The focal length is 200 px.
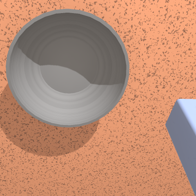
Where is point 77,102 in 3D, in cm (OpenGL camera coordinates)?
(-2.4, -0.5, -22.9)

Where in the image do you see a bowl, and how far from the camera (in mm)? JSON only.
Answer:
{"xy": [67, 67], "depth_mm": 217}

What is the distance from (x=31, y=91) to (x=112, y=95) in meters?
0.09

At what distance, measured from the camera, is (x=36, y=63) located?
8.20 inches

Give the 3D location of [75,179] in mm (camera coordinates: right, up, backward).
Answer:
(-33, -121, -294)

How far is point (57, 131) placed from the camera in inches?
10.00

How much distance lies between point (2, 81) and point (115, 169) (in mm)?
198

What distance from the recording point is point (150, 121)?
0.876 ft

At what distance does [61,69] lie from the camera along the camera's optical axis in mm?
217

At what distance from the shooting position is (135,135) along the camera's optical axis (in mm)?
273

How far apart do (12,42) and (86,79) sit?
0.09m

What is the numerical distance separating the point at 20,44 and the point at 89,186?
230mm

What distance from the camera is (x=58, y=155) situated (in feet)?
0.89

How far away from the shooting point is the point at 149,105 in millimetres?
256

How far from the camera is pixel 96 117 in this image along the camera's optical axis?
216mm
